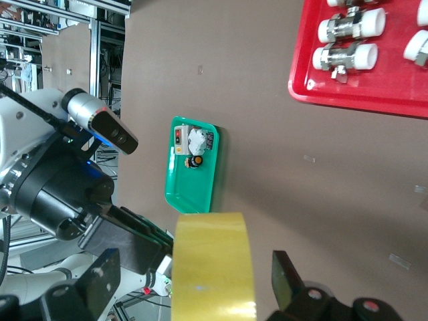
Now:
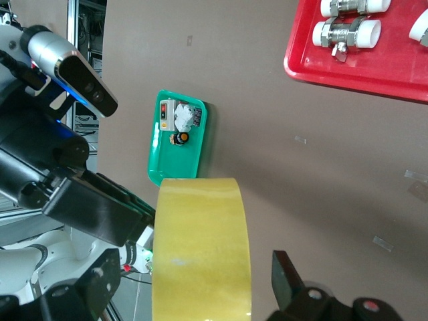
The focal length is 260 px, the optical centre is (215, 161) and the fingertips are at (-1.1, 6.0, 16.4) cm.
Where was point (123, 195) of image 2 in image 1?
[144, 227]
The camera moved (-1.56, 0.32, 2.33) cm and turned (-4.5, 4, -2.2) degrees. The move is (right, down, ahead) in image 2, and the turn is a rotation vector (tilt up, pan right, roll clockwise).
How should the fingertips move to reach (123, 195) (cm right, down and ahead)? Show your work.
Match in image 1: (144, 227)
Lens distortion: small
Without the rotation = (144, 227) rotated by (4.5, -4, 2.2) degrees = (123, 204)
Parallax in y = 204 - 195 = 9 px, too small to triangulate
Estimated depth: about 23.3 cm
Right of the camera = (x - centre x) * depth / focal length = (123 - 215) * 23.3 / 260 = -8.2 cm
Down from the camera = (y - centre y) * depth / focal length = (195 - 161) * 23.3 / 260 = 3.0 cm
From the fingertips = (right, down, depth) - fingertips = (-8.2, 3.0, 23.3) - (-1.1, 6.0, 16.4) = (-7.1, -3.0, 6.9) cm
If I closed now, would that point be between the fingertips? no
